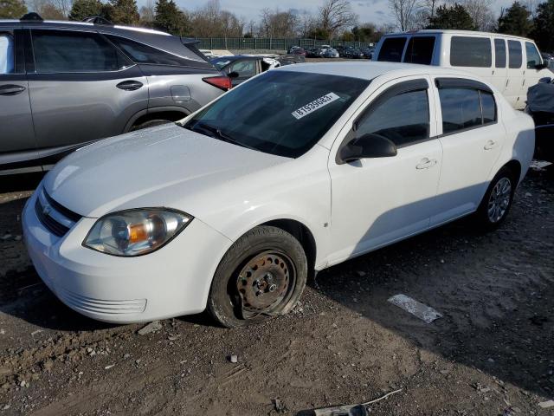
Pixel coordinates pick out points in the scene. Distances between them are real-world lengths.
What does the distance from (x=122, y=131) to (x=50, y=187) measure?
89.9 inches

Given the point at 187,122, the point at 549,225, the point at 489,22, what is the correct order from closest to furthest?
the point at 187,122
the point at 549,225
the point at 489,22

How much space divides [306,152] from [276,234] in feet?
1.91

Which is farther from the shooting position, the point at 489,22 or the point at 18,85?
the point at 489,22

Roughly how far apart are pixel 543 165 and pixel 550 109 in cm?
120

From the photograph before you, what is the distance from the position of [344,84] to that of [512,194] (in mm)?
2587

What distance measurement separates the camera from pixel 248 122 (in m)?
3.62

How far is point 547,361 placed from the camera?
2.95 m

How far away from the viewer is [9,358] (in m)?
2.72

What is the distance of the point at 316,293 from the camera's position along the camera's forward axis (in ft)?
11.7

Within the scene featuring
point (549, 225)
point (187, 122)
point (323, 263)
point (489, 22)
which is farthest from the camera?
point (489, 22)

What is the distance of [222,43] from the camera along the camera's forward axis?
57844 millimetres

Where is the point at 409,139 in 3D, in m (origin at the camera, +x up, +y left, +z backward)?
(0.53, -1.03, -3.66)

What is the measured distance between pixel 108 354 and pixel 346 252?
172 centimetres

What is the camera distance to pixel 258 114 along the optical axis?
364cm

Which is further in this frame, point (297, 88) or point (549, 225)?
point (549, 225)

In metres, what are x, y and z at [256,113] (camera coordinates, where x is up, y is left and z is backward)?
(0.73, 0.16, -3.66)

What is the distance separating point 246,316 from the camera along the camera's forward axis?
3.02 meters

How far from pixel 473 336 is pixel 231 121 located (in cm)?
234

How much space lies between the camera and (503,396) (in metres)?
2.64

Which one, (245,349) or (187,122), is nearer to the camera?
(245,349)

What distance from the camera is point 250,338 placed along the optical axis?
119 inches

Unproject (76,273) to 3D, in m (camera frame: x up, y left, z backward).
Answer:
(-0.34, 1.04, -2.46)
